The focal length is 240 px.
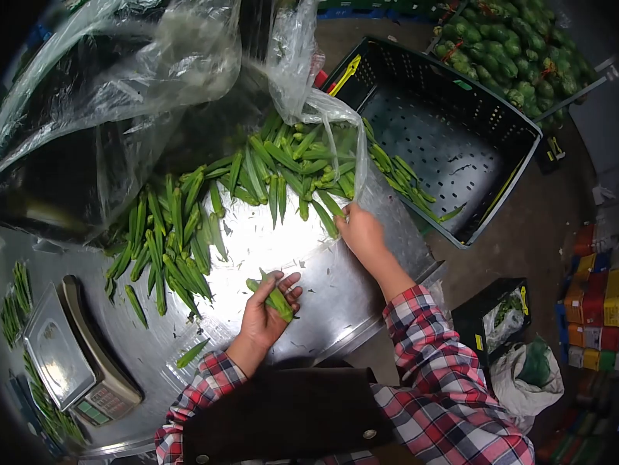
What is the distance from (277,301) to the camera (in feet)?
1.191

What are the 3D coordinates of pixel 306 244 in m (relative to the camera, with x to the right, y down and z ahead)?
(-0.006, 0.023, 0.467)

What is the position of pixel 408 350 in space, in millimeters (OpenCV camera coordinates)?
(147, 182, 310)

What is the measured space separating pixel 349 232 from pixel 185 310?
14.00 inches

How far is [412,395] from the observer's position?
0.633ft

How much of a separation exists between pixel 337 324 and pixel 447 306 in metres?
1.187

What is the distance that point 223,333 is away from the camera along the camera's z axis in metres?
0.416

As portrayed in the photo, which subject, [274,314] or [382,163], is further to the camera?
[382,163]

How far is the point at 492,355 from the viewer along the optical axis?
101.7cm

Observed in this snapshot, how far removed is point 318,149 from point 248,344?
0.368m

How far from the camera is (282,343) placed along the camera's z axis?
1.417 ft

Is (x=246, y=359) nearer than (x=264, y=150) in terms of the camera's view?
Yes

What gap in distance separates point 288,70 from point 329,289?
399mm

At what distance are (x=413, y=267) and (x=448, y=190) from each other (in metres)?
0.389

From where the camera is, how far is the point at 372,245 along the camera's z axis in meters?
0.384

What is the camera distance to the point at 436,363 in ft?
0.829

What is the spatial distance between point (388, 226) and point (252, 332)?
1.165 ft

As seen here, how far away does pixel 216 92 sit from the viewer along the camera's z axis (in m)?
0.258

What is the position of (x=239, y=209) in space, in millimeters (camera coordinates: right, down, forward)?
(-141, -46, 462)

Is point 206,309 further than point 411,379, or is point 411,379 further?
point 206,309

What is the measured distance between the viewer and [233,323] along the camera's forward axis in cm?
42.4

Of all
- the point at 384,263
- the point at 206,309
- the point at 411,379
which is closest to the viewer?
the point at 411,379

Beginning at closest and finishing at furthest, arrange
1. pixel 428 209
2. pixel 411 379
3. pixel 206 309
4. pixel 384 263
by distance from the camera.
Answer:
pixel 411 379 < pixel 384 263 < pixel 206 309 < pixel 428 209
